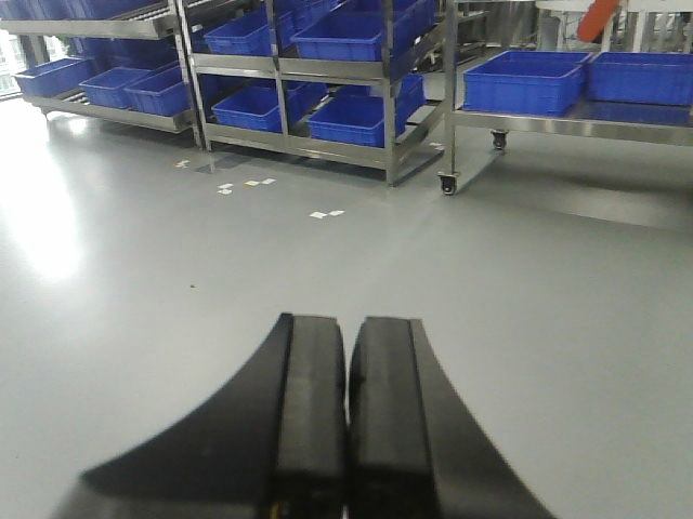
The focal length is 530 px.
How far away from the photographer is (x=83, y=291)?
6.138 ft

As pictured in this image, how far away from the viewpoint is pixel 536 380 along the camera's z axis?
135.8cm

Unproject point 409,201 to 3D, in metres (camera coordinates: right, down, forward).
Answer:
(0.334, -0.159, 2.384)

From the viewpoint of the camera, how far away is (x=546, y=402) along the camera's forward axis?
1289mm

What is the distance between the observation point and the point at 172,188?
8.894ft

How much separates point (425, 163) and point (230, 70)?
1137 millimetres

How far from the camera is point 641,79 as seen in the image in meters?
2.18

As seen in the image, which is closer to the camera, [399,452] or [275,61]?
[399,452]

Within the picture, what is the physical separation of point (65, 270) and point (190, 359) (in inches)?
32.02

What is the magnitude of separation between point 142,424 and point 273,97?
2220 mm

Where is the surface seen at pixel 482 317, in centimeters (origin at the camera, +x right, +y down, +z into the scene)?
(43.9, 23.9, 160.0)

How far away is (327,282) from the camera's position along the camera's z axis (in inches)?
71.78

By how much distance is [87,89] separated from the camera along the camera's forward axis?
11.558ft

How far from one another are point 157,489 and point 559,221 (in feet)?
7.36

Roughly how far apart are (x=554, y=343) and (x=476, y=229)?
694mm

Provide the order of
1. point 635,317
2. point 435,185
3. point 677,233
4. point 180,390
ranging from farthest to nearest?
point 435,185 > point 677,233 > point 635,317 > point 180,390

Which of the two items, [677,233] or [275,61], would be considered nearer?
[677,233]

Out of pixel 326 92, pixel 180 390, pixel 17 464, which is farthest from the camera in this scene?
pixel 326 92

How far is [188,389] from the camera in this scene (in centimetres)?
140.0

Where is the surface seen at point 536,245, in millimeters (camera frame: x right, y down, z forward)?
(733, 32, 1957)

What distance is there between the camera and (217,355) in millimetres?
1518

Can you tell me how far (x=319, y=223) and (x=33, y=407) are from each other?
1.21m

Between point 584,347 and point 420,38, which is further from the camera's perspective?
point 420,38
